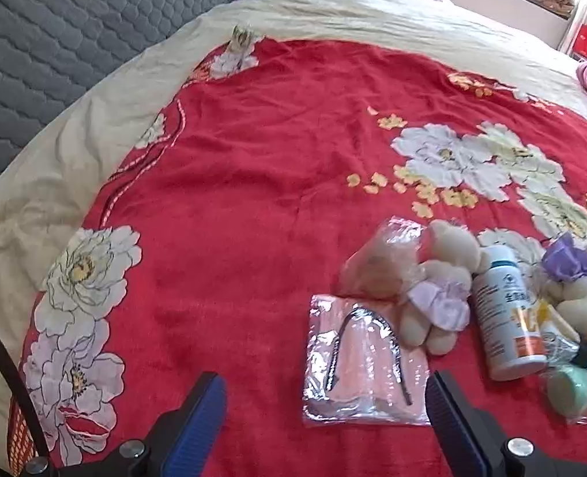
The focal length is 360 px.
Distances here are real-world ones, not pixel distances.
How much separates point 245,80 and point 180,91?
0.105 m

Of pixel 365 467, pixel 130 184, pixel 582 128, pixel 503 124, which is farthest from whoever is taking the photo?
pixel 582 128

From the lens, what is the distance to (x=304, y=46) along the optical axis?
0.605 metres

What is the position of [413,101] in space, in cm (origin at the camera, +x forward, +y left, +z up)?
(52.3, -18.7, 22.8)

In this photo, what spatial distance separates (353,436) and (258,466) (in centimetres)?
6.6

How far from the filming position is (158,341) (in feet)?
0.788

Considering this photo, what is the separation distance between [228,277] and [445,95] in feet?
1.655

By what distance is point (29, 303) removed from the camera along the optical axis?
0.822ft

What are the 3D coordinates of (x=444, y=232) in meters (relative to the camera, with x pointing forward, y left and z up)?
(0.260, -0.118, 0.007)

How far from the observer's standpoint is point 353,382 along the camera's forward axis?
0.682 ft

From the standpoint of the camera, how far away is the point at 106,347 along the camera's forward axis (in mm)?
227

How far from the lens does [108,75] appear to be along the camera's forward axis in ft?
1.903

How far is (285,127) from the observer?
1.423ft

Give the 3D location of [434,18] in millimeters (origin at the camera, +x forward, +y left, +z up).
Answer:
(1075, -496, 852)

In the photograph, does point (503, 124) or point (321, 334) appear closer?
point (321, 334)

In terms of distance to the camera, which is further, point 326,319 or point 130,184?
point 130,184

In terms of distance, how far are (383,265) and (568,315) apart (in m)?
0.198

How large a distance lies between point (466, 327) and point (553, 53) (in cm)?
170.5

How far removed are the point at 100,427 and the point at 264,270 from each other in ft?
0.574

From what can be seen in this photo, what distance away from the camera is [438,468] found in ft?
0.616

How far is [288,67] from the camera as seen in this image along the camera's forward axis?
21.88 inches

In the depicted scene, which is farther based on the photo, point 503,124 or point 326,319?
point 503,124

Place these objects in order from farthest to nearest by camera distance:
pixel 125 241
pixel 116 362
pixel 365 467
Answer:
pixel 125 241, pixel 116 362, pixel 365 467
